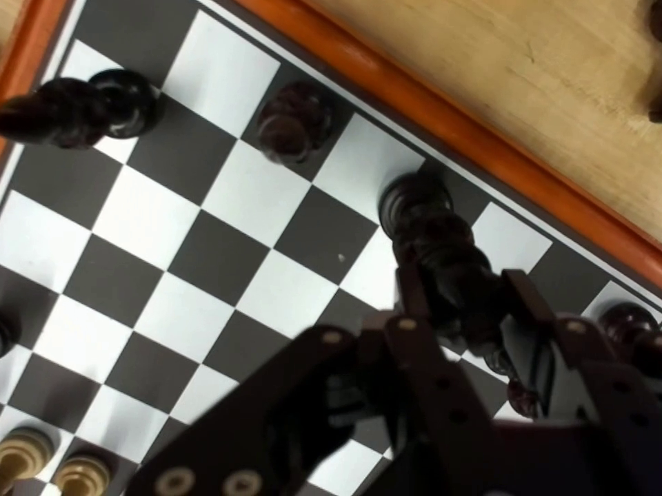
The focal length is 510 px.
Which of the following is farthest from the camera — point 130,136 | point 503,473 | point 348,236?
point 348,236

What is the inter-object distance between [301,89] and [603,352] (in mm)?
166

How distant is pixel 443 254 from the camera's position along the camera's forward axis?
6.58 inches

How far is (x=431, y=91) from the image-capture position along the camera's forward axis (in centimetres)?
23.4

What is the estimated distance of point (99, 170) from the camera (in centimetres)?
24.9

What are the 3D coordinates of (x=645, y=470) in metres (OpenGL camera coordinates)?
(0.045, -0.032, -0.070)

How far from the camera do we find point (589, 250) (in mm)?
252

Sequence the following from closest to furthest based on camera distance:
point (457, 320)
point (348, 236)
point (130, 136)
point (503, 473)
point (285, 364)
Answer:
point (503, 473) < point (285, 364) < point (457, 320) < point (130, 136) < point (348, 236)

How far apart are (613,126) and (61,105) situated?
0.246 metres

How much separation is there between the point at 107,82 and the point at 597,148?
0.773ft

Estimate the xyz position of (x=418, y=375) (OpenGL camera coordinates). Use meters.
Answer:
(0.017, -0.025, -0.097)

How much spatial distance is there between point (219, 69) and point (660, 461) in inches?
8.59

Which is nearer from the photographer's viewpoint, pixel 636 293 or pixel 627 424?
pixel 627 424

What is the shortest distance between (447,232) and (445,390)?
0.099 metres

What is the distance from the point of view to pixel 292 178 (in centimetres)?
24.5

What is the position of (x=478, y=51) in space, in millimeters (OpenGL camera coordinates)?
(71, 96, -240)

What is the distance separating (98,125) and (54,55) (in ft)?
0.224

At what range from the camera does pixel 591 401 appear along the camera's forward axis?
89 millimetres

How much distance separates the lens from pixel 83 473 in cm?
29.7

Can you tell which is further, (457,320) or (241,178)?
(241,178)

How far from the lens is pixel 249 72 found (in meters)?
0.230

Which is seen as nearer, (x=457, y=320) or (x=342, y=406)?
(x=342, y=406)

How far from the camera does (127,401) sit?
0.959 ft
